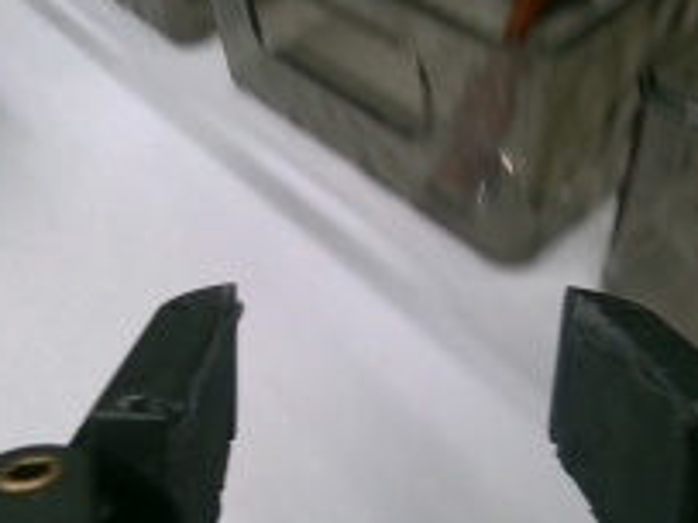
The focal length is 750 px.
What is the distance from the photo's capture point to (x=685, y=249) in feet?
0.57

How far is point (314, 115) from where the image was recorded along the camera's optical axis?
26.0 centimetres

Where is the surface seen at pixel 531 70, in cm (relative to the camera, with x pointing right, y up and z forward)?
(4.1, 4.4, 17.4)

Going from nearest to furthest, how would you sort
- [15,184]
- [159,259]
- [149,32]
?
[159,259] < [15,184] < [149,32]

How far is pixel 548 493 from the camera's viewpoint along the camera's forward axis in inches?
7.06

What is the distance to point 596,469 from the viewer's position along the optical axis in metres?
0.09

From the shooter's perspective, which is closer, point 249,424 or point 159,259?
point 249,424

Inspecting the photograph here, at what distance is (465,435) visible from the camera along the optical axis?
0.19 m

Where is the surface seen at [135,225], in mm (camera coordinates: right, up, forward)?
(-73, 12, 255)

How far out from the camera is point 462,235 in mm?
231

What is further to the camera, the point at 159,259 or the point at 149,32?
the point at 149,32

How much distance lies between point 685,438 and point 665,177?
0.359ft

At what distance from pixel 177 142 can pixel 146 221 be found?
40 millimetres

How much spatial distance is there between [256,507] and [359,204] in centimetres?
10.5

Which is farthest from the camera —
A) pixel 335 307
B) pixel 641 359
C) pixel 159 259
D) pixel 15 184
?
pixel 15 184

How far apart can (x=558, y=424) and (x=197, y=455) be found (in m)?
0.05

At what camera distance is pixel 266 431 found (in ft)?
0.65

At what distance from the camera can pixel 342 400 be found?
20.2cm

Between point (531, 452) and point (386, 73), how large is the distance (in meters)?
0.16

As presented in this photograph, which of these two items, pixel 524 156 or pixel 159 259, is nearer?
pixel 524 156

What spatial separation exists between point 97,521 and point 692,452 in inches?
2.14

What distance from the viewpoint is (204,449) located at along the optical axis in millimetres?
81

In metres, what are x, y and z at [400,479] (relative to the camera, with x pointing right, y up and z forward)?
(0.013, -0.055, 0.186)
